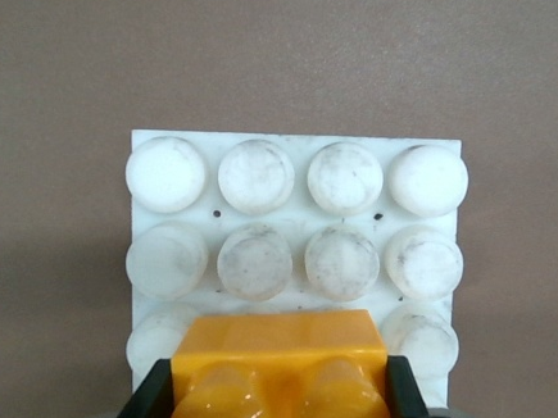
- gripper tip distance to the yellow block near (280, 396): 1.8 centimeters.
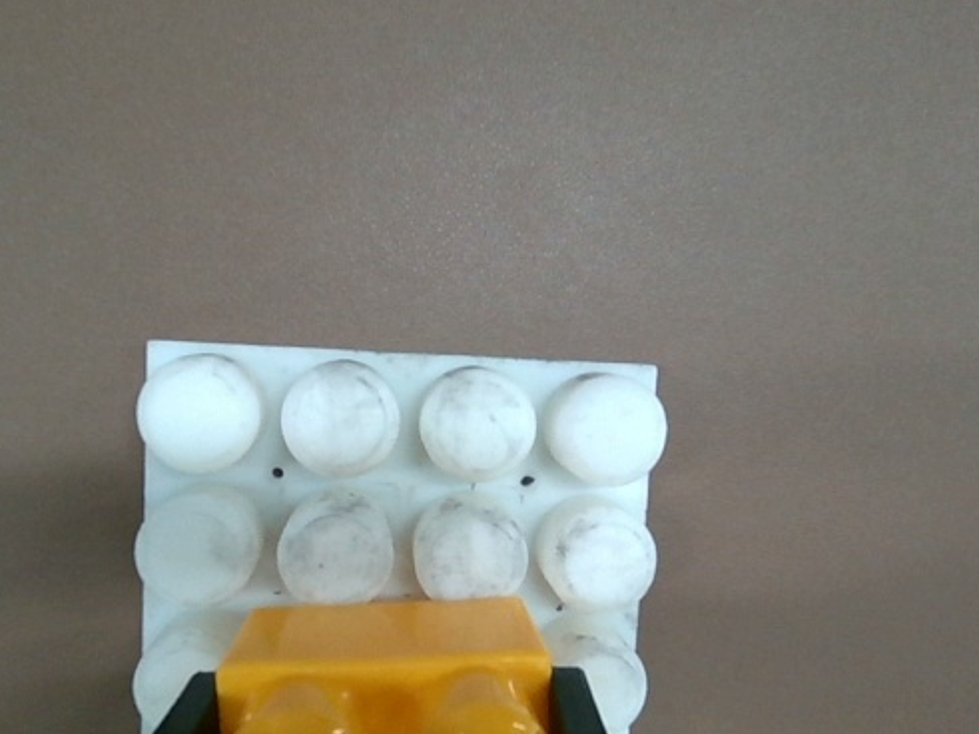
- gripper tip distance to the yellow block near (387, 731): 1.9 centimeters.
